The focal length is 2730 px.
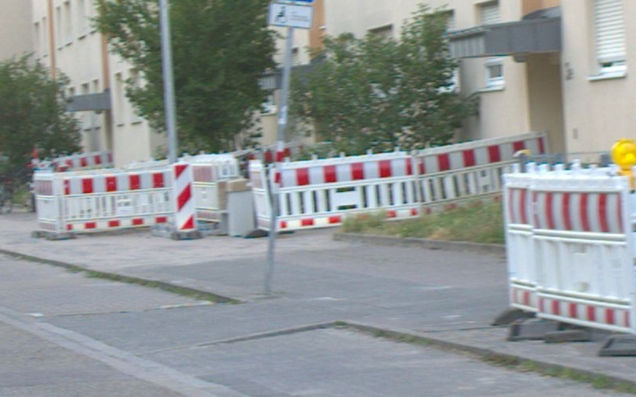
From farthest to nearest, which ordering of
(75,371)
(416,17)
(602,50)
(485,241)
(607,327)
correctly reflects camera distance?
(416,17)
(602,50)
(485,241)
(75,371)
(607,327)

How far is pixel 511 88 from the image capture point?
43.4 metres

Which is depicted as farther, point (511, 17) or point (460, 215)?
point (511, 17)

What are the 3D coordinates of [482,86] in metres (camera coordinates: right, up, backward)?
(2.67, 1.81, -44.36)

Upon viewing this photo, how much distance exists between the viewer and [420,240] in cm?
3472

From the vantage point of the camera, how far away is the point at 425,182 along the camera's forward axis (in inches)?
1570

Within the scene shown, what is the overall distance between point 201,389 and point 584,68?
23.5m

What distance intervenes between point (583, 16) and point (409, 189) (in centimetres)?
370

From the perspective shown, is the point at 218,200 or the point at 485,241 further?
the point at 218,200

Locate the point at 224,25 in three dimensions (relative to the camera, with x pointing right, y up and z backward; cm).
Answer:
(-174, 321, -5082)

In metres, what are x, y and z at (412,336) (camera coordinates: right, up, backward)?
(0.71, -1.02, -20.40)

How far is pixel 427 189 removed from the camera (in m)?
39.9

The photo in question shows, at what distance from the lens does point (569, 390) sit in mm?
16095

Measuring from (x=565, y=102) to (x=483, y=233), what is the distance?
8108 millimetres

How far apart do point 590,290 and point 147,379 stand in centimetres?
303

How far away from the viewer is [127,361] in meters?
20.0

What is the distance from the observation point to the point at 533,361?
17430 millimetres

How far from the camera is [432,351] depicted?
1913 centimetres

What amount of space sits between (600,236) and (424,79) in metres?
25.7

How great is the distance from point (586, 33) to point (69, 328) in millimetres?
15578

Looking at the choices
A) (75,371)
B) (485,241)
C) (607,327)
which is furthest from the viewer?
(485,241)

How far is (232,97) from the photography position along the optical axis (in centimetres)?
5102

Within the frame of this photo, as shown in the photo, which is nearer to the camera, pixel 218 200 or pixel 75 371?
pixel 75 371
